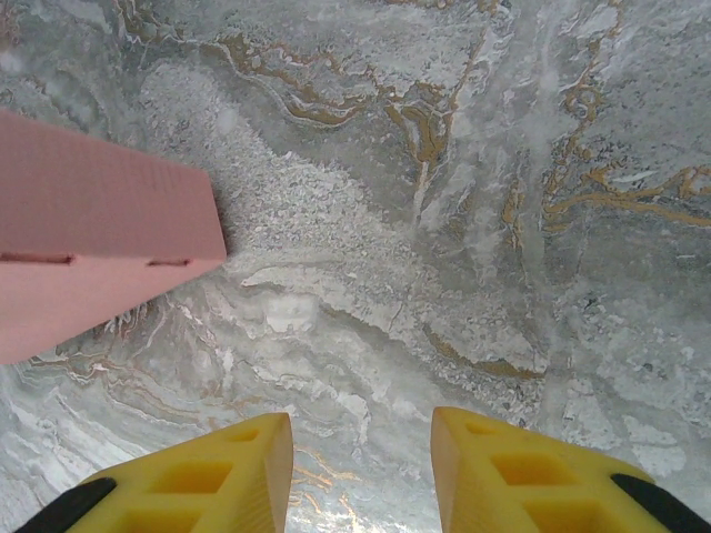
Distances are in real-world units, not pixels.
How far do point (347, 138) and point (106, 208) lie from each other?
0.286 ft

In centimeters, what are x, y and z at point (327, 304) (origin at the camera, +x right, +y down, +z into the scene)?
(-1.1, 1.4, 16.6)

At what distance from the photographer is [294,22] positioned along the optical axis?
0.183 m

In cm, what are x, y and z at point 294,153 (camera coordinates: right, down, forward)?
(-2.5, -4.6, 17.7)

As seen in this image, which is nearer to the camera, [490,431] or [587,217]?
[490,431]

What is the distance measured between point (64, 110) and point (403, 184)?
0.717ft

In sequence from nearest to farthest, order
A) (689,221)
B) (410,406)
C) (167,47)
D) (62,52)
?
(689,221) < (410,406) < (167,47) < (62,52)

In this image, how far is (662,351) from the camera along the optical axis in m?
0.119

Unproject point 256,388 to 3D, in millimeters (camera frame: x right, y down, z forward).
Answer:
(-41, 49, 177)

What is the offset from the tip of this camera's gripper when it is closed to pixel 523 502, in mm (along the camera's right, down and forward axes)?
(22, -3, -35)

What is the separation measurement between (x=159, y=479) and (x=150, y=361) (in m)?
0.154

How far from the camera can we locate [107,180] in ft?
0.430

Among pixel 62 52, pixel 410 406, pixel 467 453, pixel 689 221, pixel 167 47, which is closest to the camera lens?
pixel 467 453

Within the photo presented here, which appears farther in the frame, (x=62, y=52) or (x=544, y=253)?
(x=62, y=52)

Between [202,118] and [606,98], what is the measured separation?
6.49 inches

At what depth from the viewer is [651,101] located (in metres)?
0.124

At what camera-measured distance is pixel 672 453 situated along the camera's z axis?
0.116 m

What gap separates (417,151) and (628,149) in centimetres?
6.5

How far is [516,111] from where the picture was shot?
141mm

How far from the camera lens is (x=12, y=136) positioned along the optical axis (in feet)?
0.352

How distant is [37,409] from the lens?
0.240 metres

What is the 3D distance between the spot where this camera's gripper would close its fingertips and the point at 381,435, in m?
0.064

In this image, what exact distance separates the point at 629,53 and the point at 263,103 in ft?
0.442

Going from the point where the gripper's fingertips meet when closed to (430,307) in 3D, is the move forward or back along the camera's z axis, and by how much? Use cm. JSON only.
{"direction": "forward", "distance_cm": 5.5}

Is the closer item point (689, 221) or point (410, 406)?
point (689, 221)

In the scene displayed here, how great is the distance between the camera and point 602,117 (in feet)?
0.425

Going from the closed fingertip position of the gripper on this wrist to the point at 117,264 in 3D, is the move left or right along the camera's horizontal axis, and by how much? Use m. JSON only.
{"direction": "left", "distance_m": 0.076}
